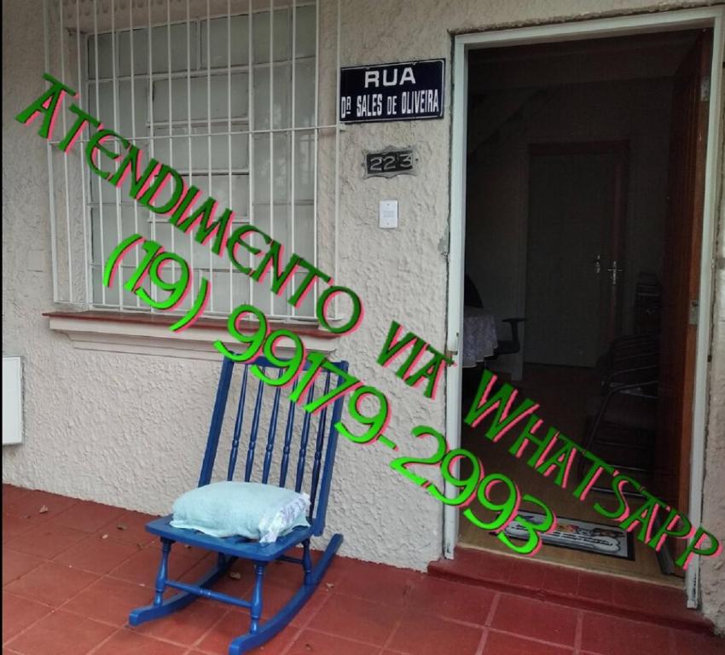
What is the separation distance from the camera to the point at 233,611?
7.64ft

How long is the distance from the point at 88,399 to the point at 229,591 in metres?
1.24

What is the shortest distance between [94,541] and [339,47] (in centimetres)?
226

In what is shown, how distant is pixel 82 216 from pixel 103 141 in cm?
38

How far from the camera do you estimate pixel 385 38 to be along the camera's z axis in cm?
248

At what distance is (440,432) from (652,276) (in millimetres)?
4267

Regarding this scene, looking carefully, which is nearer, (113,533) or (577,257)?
(113,533)

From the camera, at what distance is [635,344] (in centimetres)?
387

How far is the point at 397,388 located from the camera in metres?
2.60

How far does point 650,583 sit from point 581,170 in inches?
191

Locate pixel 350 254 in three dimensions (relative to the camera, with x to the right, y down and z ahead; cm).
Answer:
(-5, -29, 262)

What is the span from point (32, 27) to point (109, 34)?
0.36 metres

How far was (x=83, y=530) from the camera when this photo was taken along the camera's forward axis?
115 inches

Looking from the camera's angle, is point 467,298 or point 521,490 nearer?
point 521,490

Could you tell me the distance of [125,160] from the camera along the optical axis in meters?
1.57

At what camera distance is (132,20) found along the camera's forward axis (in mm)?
2967

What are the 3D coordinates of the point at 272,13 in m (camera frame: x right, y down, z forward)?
(-0.36, -1.26, 2.65)

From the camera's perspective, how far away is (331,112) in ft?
8.51

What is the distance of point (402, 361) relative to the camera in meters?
2.57

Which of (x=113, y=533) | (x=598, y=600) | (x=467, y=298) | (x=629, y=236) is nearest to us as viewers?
(x=598, y=600)

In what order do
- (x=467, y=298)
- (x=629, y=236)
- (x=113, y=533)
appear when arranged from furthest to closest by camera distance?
(x=629, y=236) → (x=467, y=298) → (x=113, y=533)

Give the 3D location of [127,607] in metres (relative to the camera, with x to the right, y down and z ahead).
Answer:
(-0.83, 0.99, 2.33)

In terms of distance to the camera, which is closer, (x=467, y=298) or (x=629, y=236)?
(x=467, y=298)
